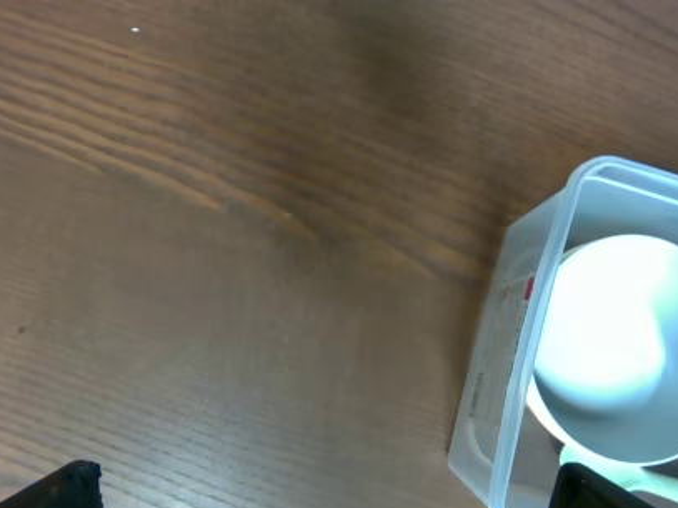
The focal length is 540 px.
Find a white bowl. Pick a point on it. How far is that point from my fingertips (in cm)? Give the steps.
Where the fingertips would meet: at (314, 492), depth: about 9.5 cm
White bowl: at (638, 350), depth: about 32.3 cm
Ahead = object depth - fingertip depth = 32.3 - 9.5 = 22.8 cm
Right of the fingertips: about 19.3 cm
Down from the fingertips: about -0.4 cm
Distance = sqrt(ahead^2 + right^2 + down^2) = sqrt(22.8^2 + 19.3^2 + (-0.4)^2) = 29.9 cm
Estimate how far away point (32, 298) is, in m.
0.315
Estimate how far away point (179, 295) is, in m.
0.323
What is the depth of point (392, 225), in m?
0.338
